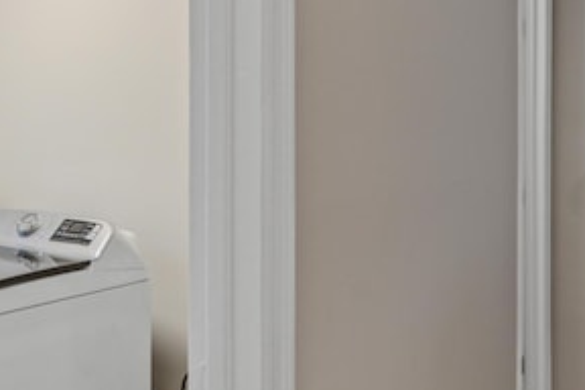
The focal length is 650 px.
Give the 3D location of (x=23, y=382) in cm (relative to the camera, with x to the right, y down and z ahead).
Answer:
(-59, 41, 139)

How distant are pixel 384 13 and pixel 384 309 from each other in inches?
19.9

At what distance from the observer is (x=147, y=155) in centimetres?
186

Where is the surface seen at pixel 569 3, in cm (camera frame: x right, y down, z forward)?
(110, -78, 276)

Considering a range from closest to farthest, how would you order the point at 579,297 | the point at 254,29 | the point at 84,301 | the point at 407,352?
the point at 254,29 < the point at 407,352 < the point at 84,301 < the point at 579,297

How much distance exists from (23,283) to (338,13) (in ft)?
3.08

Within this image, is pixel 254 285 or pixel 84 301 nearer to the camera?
pixel 254 285

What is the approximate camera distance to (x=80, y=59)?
1.97 meters

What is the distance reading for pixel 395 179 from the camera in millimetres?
1182

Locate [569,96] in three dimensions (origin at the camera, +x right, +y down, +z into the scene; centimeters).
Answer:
(109, -41, 279)

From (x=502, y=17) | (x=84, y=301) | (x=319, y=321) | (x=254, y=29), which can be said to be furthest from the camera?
(x=502, y=17)

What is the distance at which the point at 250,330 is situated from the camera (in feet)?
2.64

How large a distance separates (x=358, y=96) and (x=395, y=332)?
0.44 metres

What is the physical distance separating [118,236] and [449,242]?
2.78 feet

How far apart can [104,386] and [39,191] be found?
779 mm

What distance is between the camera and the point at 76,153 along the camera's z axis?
200 centimetres

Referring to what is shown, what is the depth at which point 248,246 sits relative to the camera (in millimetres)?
793

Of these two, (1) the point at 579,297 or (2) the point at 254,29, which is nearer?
(2) the point at 254,29

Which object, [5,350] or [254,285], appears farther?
[5,350]

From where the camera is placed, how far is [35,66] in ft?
6.79

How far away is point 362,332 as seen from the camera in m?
1.09

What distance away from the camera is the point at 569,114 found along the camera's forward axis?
9.19ft

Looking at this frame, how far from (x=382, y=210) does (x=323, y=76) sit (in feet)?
1.02
